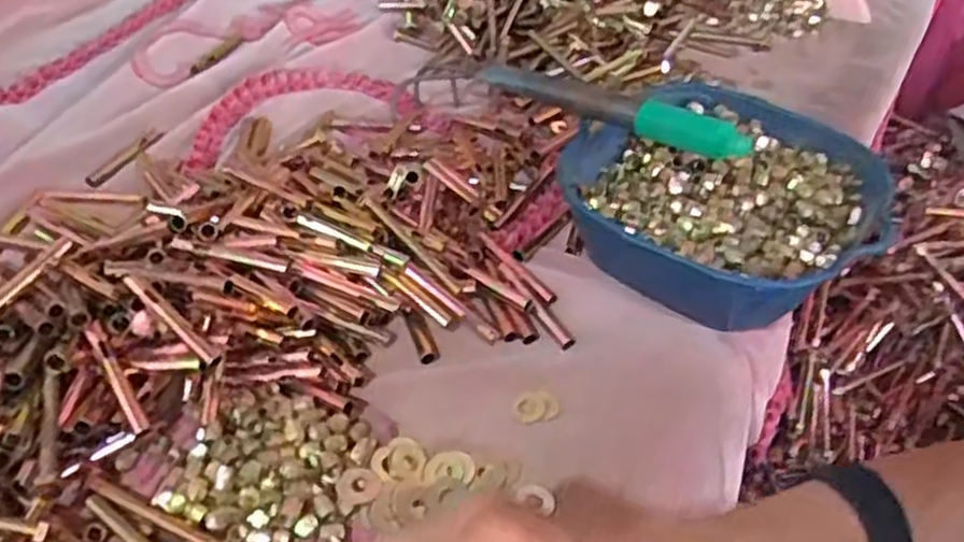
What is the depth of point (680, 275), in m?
0.605
